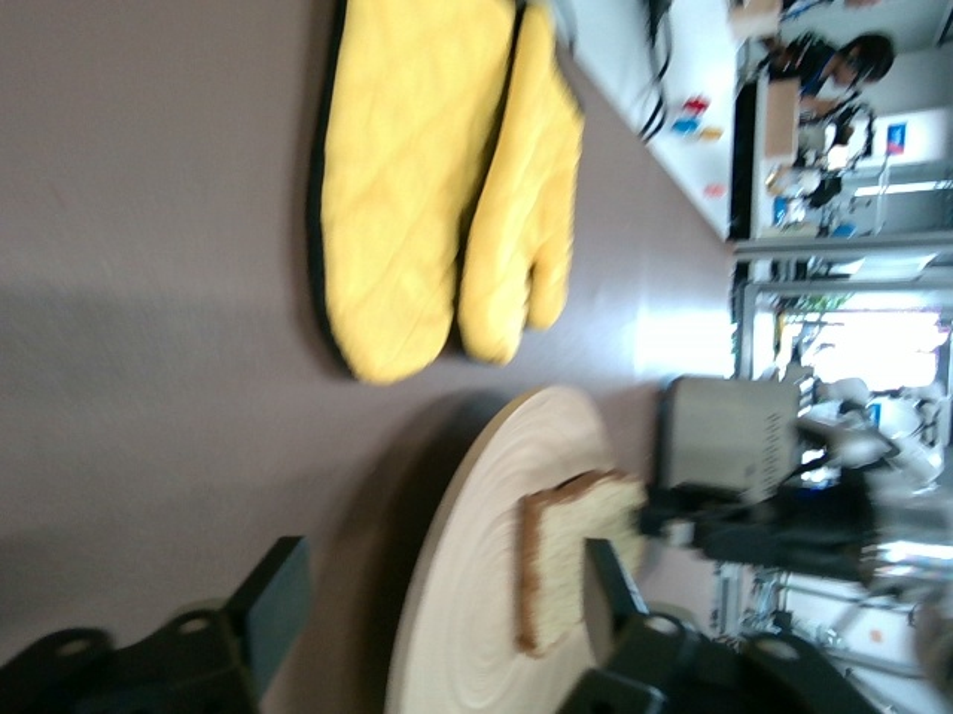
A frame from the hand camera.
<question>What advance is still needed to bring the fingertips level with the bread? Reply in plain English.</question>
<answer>0.242 m from the fingertips.</answer>
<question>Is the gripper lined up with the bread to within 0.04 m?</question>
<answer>No</answer>
